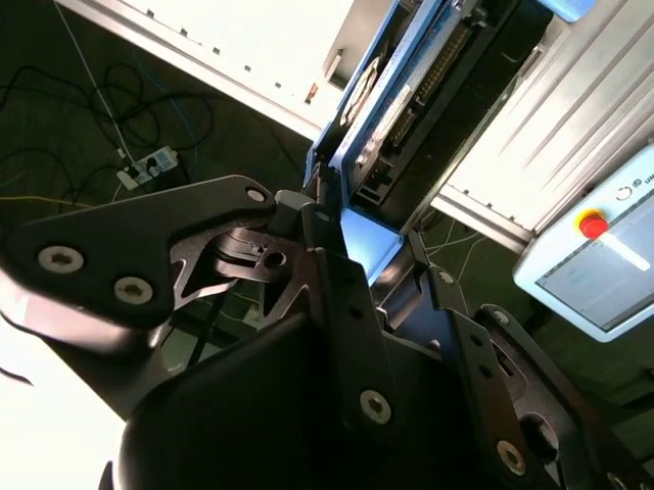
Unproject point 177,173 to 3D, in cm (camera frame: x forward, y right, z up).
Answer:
(140.5, -51.6, 24.4)

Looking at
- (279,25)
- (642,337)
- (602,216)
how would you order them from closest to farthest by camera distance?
(279,25), (602,216), (642,337)

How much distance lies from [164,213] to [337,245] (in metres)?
0.044

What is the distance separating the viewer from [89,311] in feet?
0.204

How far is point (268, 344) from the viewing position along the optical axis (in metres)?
0.076

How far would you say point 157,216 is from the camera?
86 millimetres

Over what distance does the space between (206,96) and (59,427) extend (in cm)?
135.8

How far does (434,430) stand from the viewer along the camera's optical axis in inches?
2.97

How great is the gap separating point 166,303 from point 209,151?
1.392 metres

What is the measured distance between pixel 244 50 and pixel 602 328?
0.632 m

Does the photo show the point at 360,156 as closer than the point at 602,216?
Yes

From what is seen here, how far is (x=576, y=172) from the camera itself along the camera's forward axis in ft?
1.681

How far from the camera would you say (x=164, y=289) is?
0.071 m

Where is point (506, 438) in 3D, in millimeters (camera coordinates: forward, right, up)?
(74, 34, -36)

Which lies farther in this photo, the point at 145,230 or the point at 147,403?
the point at 145,230

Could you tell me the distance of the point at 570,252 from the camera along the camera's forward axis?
533 millimetres

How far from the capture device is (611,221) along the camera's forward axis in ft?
1.660
